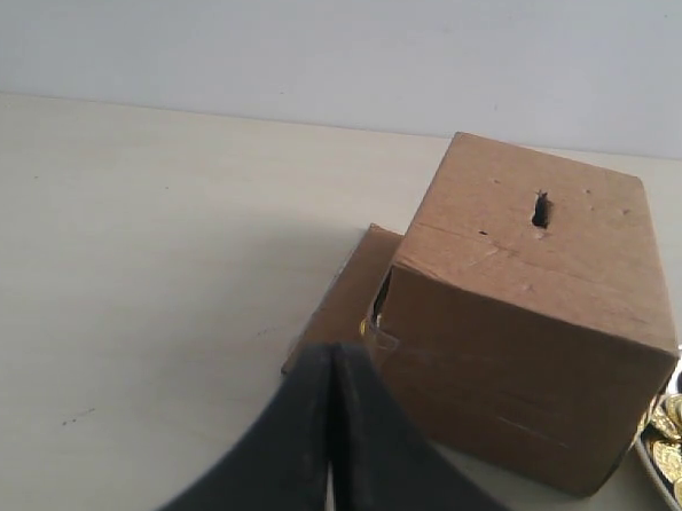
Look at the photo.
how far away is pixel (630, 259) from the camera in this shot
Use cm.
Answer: 31.4
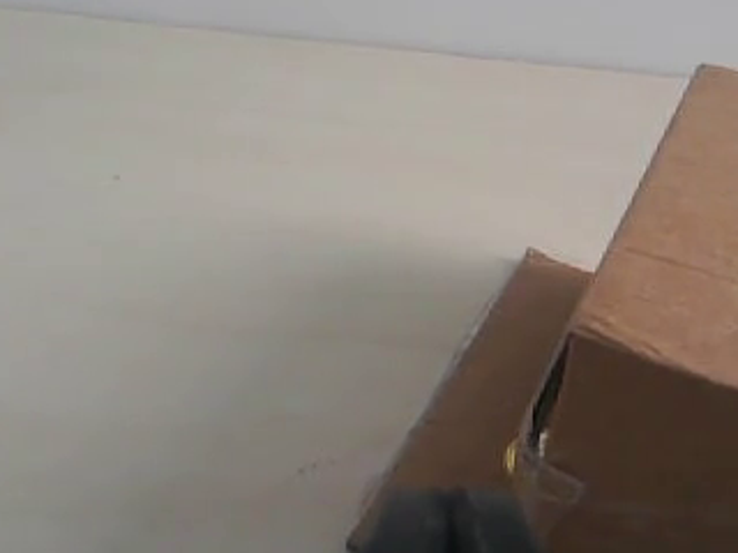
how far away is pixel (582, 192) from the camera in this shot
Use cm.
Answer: 55.8
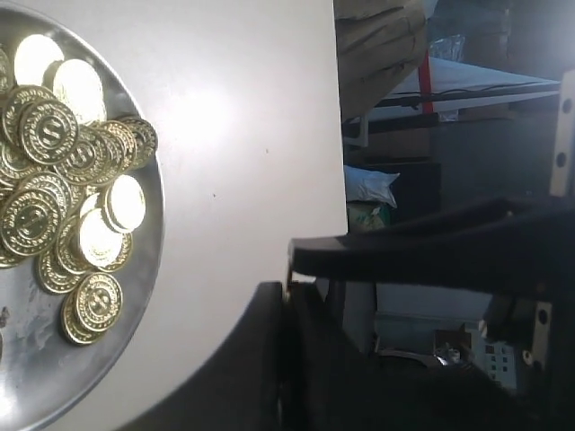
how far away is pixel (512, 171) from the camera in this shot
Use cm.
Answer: 320.1
